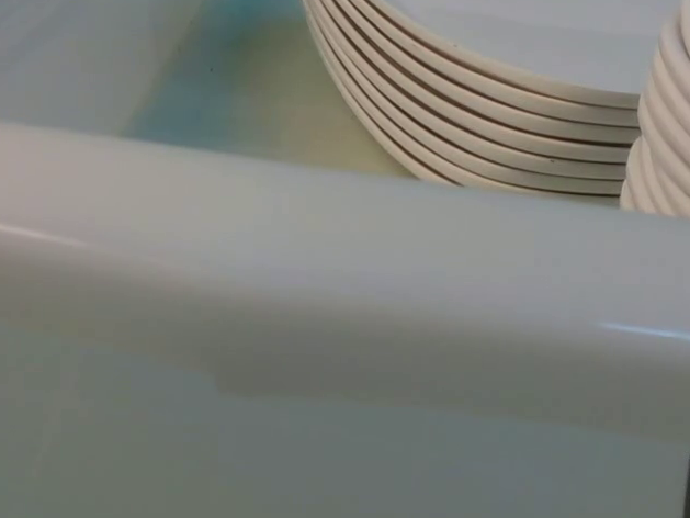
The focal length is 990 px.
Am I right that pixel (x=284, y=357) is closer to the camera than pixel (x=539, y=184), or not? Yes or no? Yes.
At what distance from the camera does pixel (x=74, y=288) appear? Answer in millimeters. Around 113 millimeters.
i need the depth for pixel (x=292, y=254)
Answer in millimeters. Around 112 millimeters.
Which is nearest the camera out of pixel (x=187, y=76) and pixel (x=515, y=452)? Pixel (x=515, y=452).
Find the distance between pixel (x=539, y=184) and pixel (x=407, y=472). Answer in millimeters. Around 193 millimeters.
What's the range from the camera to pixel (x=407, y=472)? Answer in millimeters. Around 157 millimeters.
